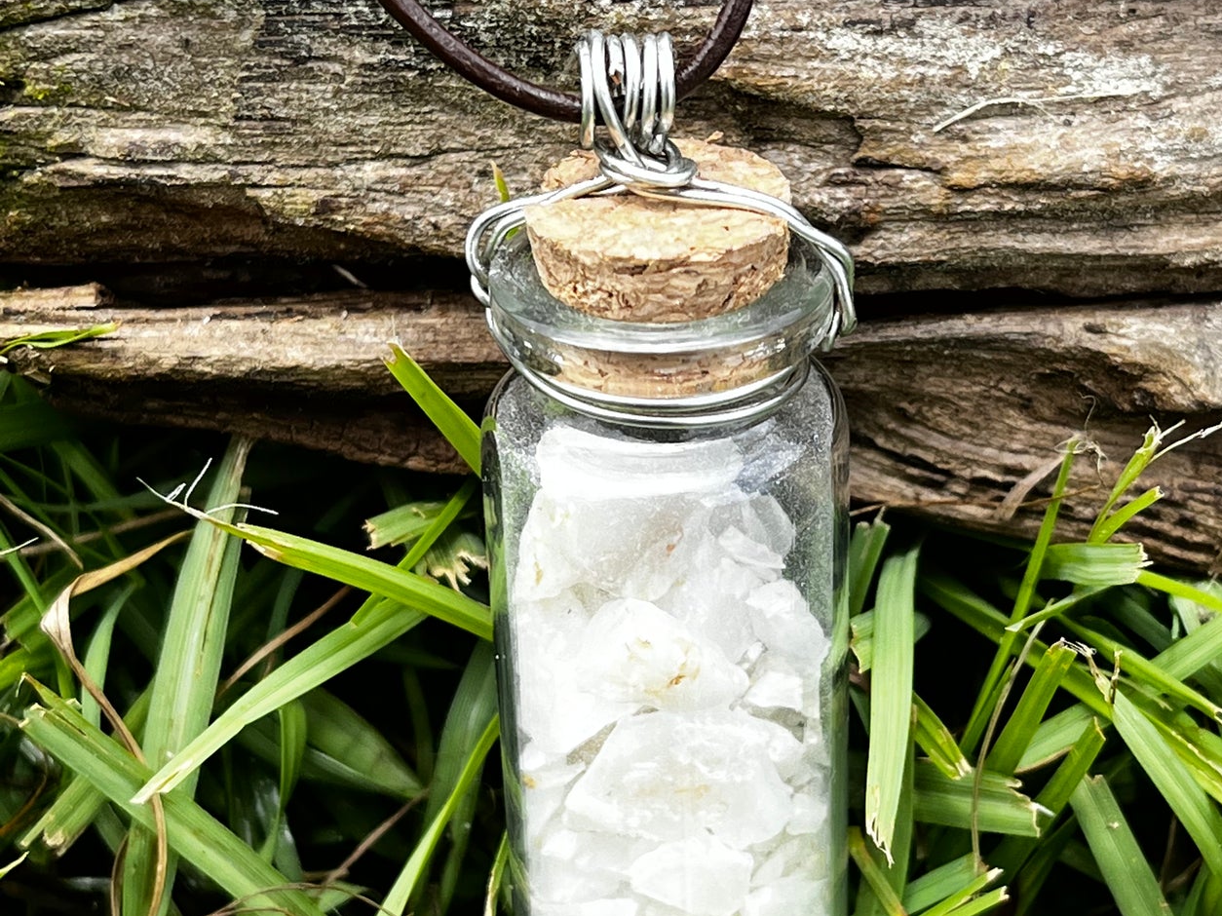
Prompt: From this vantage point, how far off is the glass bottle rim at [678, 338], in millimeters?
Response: 128 mm or so.

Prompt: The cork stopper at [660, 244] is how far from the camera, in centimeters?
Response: I'd estimate 12.8 cm.

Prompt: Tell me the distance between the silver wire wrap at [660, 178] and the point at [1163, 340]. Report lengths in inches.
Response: About 1.5 in apart.

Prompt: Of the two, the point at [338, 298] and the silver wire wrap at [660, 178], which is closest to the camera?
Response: The silver wire wrap at [660, 178] is nearer.

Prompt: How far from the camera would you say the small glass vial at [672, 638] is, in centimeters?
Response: Looks like 13.5 cm.

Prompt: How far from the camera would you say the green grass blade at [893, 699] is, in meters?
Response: 0.149 m.

